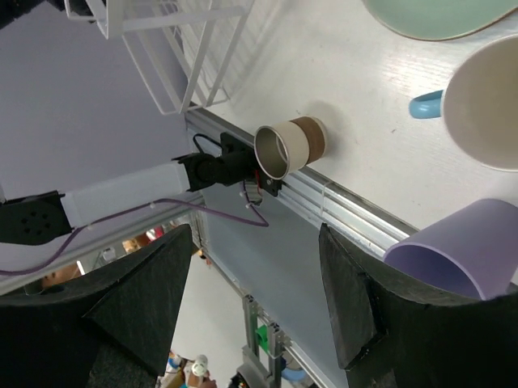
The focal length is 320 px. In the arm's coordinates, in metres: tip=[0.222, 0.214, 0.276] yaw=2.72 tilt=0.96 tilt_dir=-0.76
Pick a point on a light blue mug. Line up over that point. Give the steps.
Light blue mug: at (425, 107)
Going straight down, the gripper lands at: (502, 112)
Error right in the image ≈ -0.022 m
Error up in the image ≈ 0.017 m
Image right, in the arm's axes = (cos(yaw), sin(yaw)) = (cos(2.72), sin(2.72)) = (-0.912, 0.409)
Image up, in the arm's axes = (-sin(yaw), cos(yaw)) = (-0.409, -0.912)
Move = error right × image right + error up × image up = -0.022 × (-0.912, 0.409) + 0.017 × (-0.409, -0.912) = (0.013, -0.025) m
Target = tip + move = (0.222, 0.214) + (0.013, -0.025) = (0.235, 0.189) m
Distance to move = √(0.013² + (-0.025)²) = 0.028 m
Lined up before moving (within 0.02 m)? 0.028 ≥ 0.02, so no
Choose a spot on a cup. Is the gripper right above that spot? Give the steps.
Cup: at (286, 145)
Going straight down, the gripper lands at: (502, 112)
Error right in the image ≈ -0.193 m
Error up in the image ≈ -0.085 m
Image right, in the arm's axes = (cos(yaw), sin(yaw)) = (cos(2.72), sin(2.72)) = (-0.912, 0.409)
Image up, in the arm's axes = (-sin(yaw), cos(yaw)) = (-0.409, -0.912)
Move = error right × image right + error up × image up = -0.193 × (-0.912, 0.409) + (-0.085) × (-0.409, -0.912) = (0.211, -0.001) m
Target = tip + move = (0.222, 0.214) + (0.211, -0.001) = (0.433, 0.213) m
Distance to move = √(0.211² + (-0.001)²) = 0.211 m
Lined up (within 0.02 m)? 0.211 ≥ 0.02, so no
